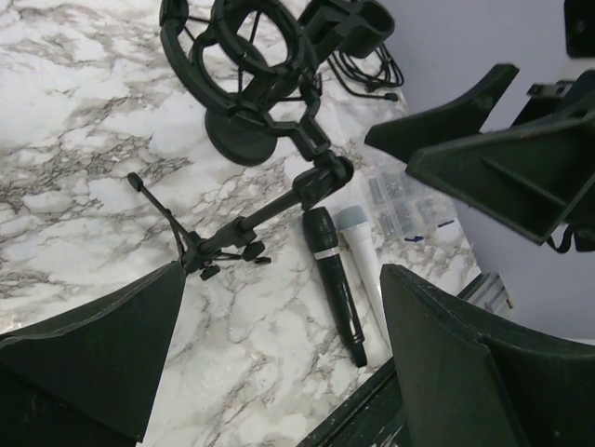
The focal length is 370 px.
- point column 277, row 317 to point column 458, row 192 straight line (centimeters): 34
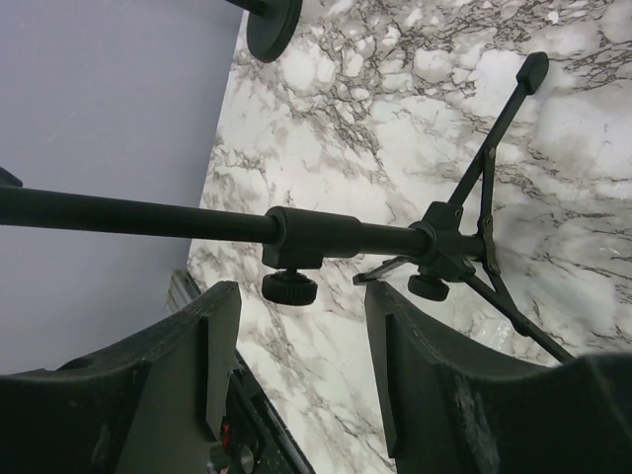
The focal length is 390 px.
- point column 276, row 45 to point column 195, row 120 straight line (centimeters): 23
